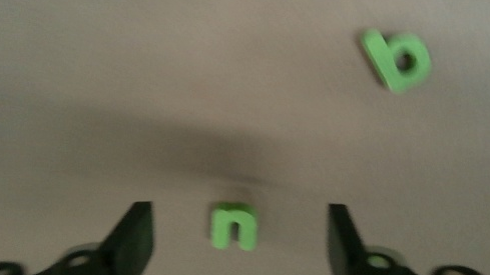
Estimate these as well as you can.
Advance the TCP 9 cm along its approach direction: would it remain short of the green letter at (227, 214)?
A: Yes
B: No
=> B
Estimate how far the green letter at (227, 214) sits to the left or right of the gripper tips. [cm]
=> 0.8 cm left.
